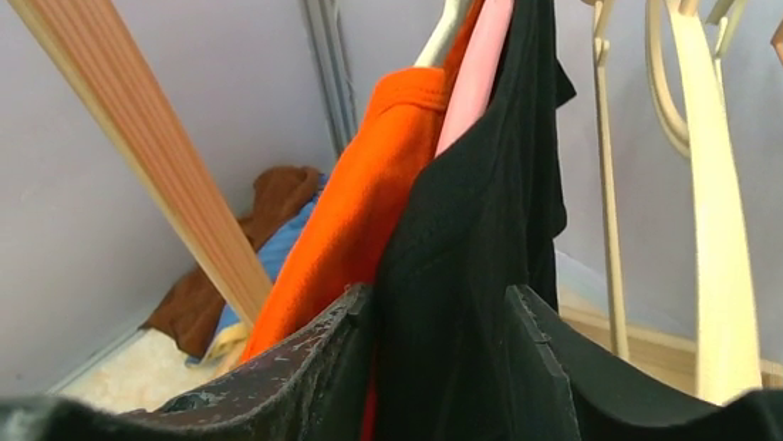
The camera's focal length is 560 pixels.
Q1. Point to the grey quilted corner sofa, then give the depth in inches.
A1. Not in this picture

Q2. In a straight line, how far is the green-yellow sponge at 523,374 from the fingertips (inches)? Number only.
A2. Can't see any green-yellow sponge

